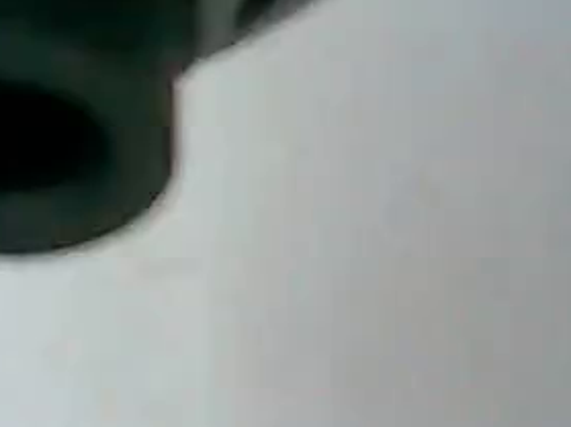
[request] Find the distance between point column 375, row 72 and the camera.
[reply] 261 mm.
[request] Could you estimate how far point column 389, row 88 is from the camera?
[reply] 260 mm.
[request] Find the distance between point column 529, row 423 and the camera.
[reply] 243 mm.
[request] What's the depth to point column 508, row 229?
[reply] 254 mm.
